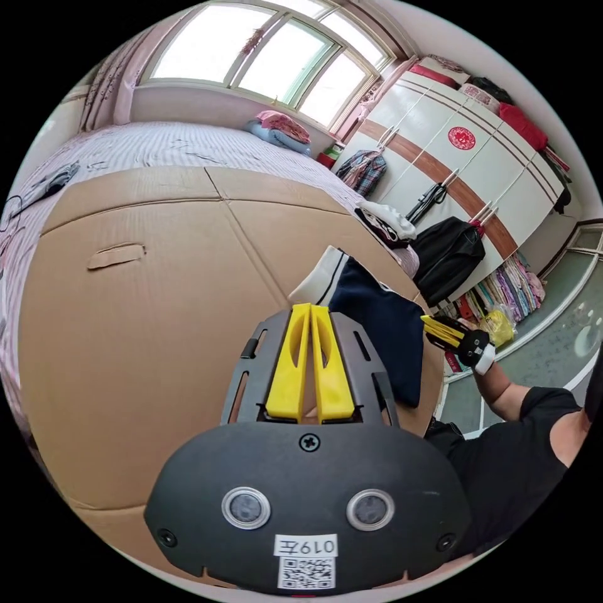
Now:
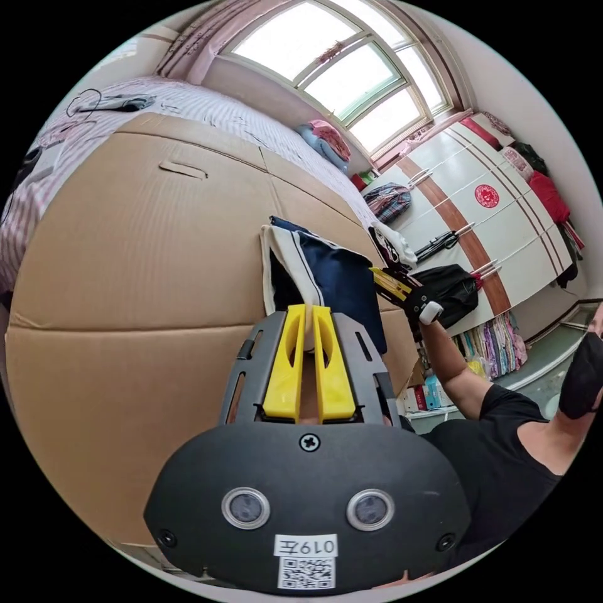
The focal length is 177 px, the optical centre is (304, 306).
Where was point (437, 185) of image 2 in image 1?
[408, 140]
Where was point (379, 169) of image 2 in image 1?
[342, 141]
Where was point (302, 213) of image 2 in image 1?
[278, 236]
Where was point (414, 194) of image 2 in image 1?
[387, 155]
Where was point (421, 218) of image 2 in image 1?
[402, 178]
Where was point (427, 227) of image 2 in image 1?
[411, 185]
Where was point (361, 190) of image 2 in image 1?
[331, 167]
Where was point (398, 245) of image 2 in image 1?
[393, 221]
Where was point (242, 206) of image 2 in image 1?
[201, 275]
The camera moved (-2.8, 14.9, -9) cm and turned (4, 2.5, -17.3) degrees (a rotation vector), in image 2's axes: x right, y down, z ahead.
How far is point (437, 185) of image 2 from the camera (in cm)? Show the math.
Match in image 1: (408, 140)
Lens distortion: too large to triangulate
Estimated depth: about 194.9 cm
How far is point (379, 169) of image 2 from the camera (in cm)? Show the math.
Match in image 1: (342, 141)
Lens distortion: too large to triangulate
Estimated depth: about 270.5 cm
